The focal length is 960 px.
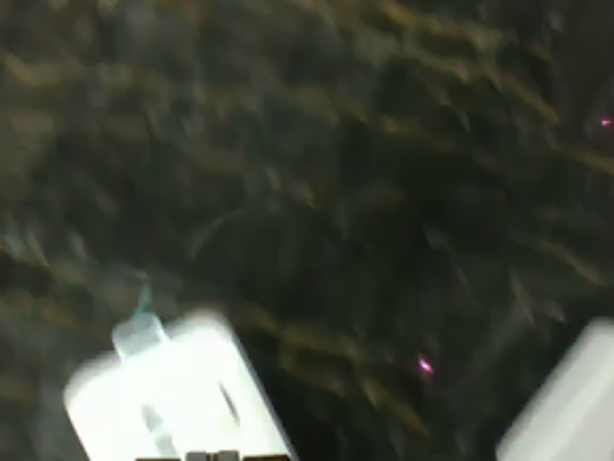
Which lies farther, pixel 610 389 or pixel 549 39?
pixel 549 39

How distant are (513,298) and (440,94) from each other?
91 millimetres

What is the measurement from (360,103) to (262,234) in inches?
2.71

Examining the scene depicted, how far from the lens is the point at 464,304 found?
0.411 meters

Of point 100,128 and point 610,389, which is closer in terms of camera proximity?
point 610,389

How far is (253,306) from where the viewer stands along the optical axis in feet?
1.331

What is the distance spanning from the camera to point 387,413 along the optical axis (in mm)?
412

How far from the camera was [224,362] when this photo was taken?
37.9 centimetres

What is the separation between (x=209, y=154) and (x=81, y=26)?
0.248 ft

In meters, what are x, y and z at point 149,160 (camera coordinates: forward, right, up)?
(0.400, -0.066, 0.030)

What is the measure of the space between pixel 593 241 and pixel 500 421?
8.5 cm

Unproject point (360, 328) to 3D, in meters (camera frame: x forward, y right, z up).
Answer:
(0.409, 0.022, -0.041)

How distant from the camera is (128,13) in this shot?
39.6 centimetres

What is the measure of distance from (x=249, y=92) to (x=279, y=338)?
10.5 centimetres

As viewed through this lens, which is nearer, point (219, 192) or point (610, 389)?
point (610, 389)

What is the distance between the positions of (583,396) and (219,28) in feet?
0.660

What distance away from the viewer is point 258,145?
402mm

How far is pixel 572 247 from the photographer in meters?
0.412

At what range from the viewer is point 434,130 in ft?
1.333

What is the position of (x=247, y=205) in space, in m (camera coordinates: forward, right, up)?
(0.403, -0.025, 0.011)

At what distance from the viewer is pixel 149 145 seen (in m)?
0.399
